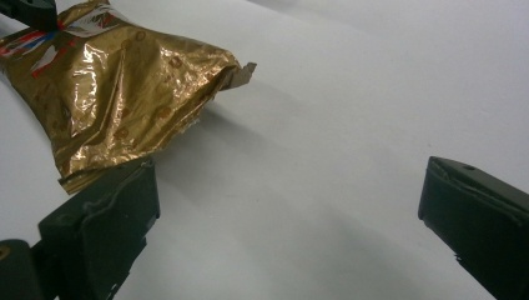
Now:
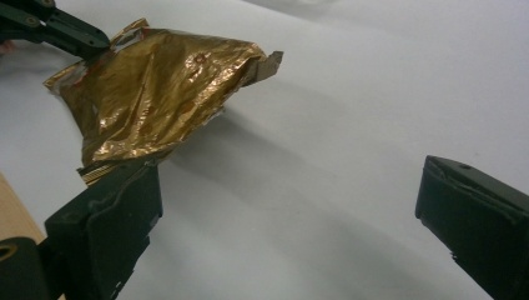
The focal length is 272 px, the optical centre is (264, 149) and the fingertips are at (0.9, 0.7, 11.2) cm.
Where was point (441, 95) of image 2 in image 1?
[399, 89]
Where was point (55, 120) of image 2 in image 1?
[7, 113]
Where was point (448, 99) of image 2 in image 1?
[406, 93]
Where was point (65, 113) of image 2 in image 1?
[17, 103]
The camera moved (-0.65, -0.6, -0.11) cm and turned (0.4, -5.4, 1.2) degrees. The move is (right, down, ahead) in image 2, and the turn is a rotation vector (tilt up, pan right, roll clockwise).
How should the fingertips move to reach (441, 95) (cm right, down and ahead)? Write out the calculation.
In image 1: (399, 89)
Lens distortion: small
Corrected for the turn = (399, 89) rotated by (-0.4, 5.4, -1.2) degrees = (431, 85)
Shift in x = 431 - 441 = -10 px
Pixels from centre = 431 - 264 = 167 px
Depth = (focal length * move right - pixels from centre * move ahead) / shift = (272 * (-0.65) - 167 * (-0.11)) / (-10) = (-176.8 - (-18.37)) / (-10) = -158.43 / (-10) = 15.8 cm
Right of the camera = (x - centre x) * depth / focal length = (441 - 264) * 15.8 / 272 = 10.3 cm
Down from the camera = (y - centre y) * depth / focal length = (95 - 149) * 15.8 / 272 = -3.1 cm
From the fingertips = (right, down, depth) - fingertips = (10.3, -3.1, 15.8) - (0.9, 0.7, 11.2) = (9.4, -3.8, 4.6) cm
If I closed now, would that point be between the fingertips? no
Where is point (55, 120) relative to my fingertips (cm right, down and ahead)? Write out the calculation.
In image 1: (7, 113)
Lens distortion: small
Corrected for the turn = (7, 113) rotated by (-0.4, 5.4, -1.2) degrees = (51, 122)
Shift in x = 51 - 55 = -4 px, too small to triangulate
Depth: about 19.5 cm
Right of the camera = (x - centre x) * depth / focal length = (55 - 264) * 19.5 / 272 = -15.0 cm
Down from the camera = (y - centre y) * depth / focal length = (120 - 149) * 19.5 / 272 = -2.1 cm
From the fingertips = (right, down, depth) - fingertips = (-15.0, -2.1, 19.5) - (0.9, 0.7, 11.2) = (-15.9, -2.8, 8.3) cm
If I closed now, would that point be between the fingertips? no
